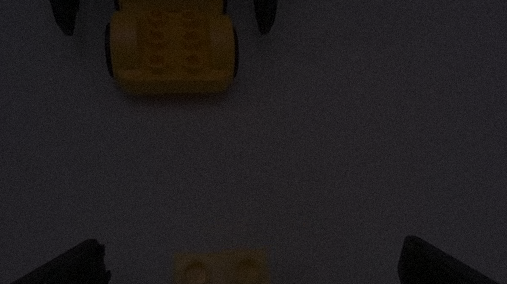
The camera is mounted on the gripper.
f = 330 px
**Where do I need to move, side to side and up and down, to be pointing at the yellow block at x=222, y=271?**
Just 0.010 m to the left and 0.014 m down.

